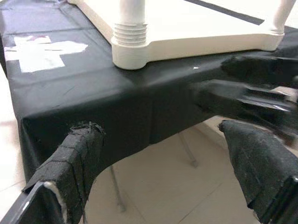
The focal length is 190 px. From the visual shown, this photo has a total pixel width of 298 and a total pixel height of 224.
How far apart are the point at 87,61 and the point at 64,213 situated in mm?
261

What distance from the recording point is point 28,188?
0.057 metres

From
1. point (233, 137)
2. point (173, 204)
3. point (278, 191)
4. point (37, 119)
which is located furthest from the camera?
point (173, 204)

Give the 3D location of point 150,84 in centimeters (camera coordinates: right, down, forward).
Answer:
(0.0, -3.7, 26.2)

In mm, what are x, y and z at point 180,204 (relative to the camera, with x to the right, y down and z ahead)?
(136, 416, 838)

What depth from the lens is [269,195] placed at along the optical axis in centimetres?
6.5

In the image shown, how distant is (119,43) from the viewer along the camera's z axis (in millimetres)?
268

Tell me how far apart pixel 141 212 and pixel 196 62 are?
2.317 feet

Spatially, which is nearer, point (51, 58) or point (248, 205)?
point (248, 205)

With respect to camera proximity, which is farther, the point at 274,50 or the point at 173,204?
the point at 173,204

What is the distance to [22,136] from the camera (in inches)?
7.69

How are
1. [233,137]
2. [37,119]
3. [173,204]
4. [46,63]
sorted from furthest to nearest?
[173,204] > [46,63] > [37,119] > [233,137]

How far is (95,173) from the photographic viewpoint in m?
0.091

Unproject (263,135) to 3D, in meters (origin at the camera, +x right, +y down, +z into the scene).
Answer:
(0.047, 0.010, 0.078)

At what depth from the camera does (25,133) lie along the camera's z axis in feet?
0.633

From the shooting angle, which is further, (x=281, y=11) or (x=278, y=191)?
(x=281, y=11)

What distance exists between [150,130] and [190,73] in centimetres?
11.0

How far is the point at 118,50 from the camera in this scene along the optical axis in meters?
0.269

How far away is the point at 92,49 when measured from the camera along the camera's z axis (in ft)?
1.067

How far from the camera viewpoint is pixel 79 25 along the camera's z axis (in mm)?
420

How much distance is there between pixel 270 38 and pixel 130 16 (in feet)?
1.078

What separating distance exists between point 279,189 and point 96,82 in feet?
0.756
